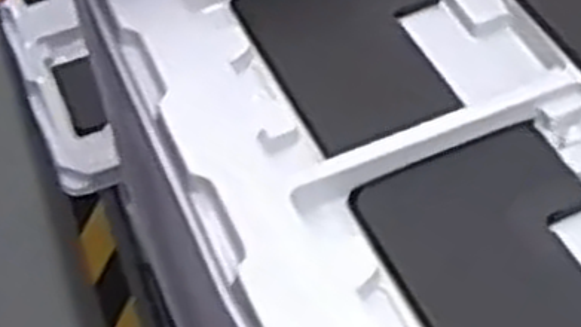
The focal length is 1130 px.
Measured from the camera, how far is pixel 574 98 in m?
0.345

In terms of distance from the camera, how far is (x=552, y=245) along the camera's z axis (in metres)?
0.310

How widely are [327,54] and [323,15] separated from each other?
0.022m

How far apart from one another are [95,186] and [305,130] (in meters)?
0.323

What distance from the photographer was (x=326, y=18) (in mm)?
391

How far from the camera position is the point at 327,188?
0.333m

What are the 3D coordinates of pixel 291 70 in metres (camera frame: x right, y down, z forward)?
(0.001, -0.031, 0.374)

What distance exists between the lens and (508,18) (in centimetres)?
37.5

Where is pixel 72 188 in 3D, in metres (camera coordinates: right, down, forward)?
(-0.125, 0.014, 0.655)

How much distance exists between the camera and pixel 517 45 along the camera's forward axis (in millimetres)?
367

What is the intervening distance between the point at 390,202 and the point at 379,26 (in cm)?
8.0

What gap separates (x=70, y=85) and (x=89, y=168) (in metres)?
0.065

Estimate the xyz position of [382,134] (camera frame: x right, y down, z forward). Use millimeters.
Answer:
(28, -9, 344)

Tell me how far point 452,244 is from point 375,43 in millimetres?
89

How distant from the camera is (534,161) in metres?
0.334

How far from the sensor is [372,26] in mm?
383

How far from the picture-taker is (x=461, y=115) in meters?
0.343
